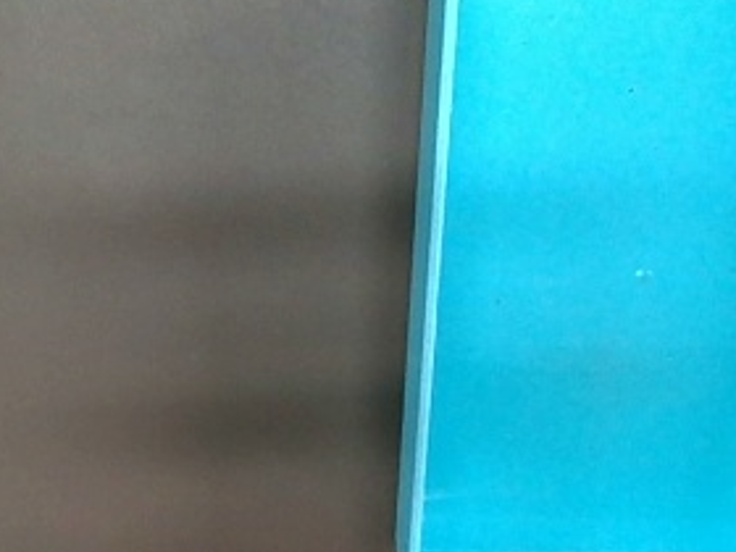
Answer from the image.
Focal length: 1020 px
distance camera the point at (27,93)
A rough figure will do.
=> Roughly 47 cm.
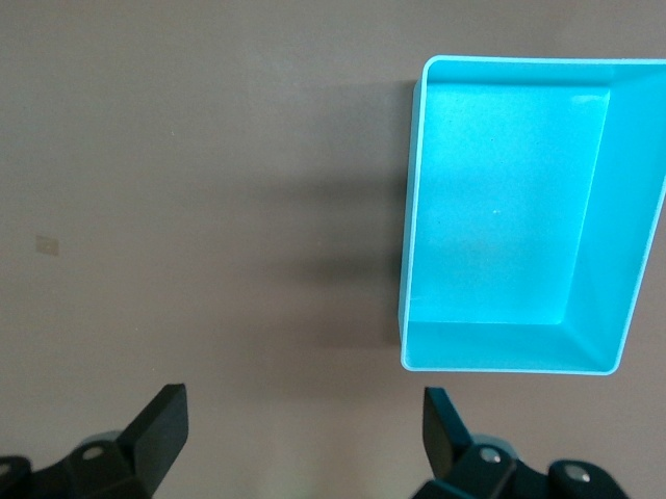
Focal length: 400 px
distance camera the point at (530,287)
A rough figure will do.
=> Roughly 52 cm.
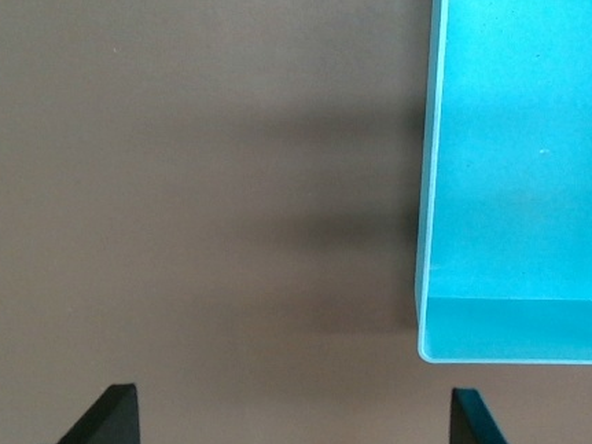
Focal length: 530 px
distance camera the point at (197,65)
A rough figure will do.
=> Roughly 48 cm.
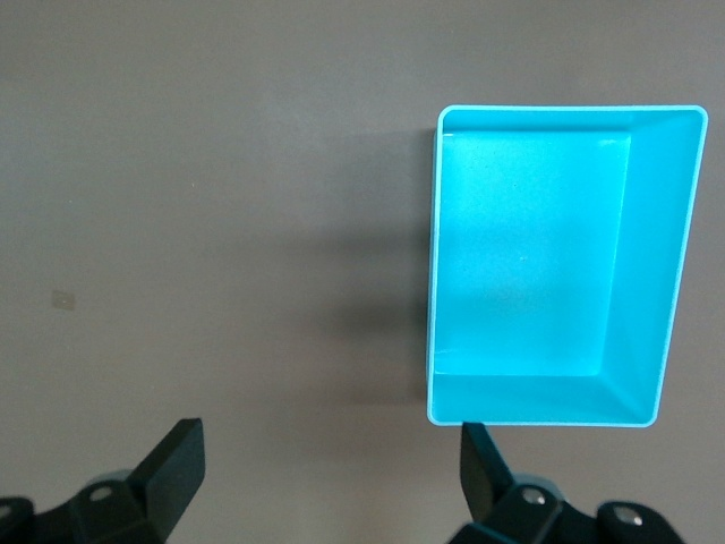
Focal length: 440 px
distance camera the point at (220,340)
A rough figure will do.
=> Roughly 55 cm.
